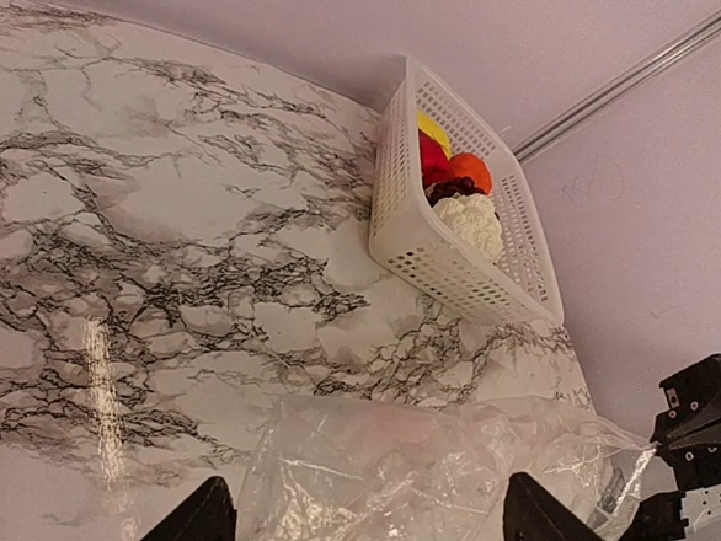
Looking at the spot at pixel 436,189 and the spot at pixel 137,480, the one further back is the spot at pixel 436,189.
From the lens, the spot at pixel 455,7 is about 48.6 centimetres away.
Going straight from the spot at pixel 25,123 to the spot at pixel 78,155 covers 5.3 centimetres.
